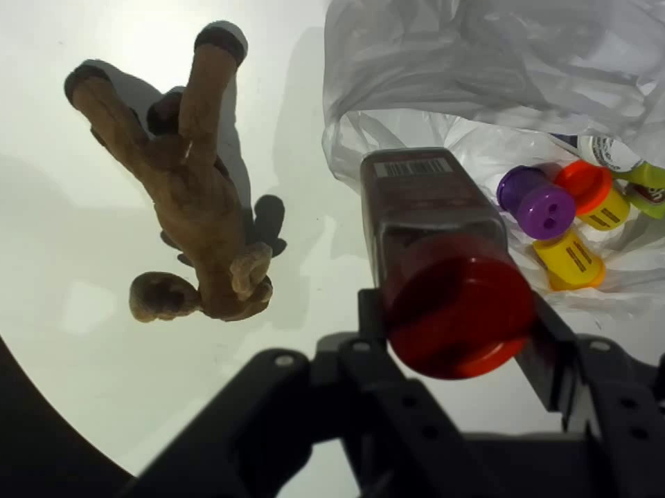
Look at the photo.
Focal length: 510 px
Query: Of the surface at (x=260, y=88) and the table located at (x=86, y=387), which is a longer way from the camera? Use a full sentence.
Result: Of the surface at (x=260, y=88) and the table located at (x=86, y=387), the camera is farther from the table located at (x=86, y=387).
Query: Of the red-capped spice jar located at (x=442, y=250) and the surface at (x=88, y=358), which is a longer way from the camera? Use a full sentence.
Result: Of the red-capped spice jar located at (x=442, y=250) and the surface at (x=88, y=358), the camera is farther from the surface at (x=88, y=358).
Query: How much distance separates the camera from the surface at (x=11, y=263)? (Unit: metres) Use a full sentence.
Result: From where the picture was taken, the surface at (x=11, y=263) is about 0.43 m away.
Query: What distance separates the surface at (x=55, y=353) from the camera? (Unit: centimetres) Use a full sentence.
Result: Seen from the camera, the surface at (x=55, y=353) lies at a depth of 48 cm.
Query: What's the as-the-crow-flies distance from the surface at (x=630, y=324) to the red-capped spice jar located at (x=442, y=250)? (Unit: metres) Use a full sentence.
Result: Between the surface at (x=630, y=324) and the red-capped spice jar located at (x=442, y=250), the distance is 0.53 m.
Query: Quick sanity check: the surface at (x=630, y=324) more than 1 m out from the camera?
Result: Nope.
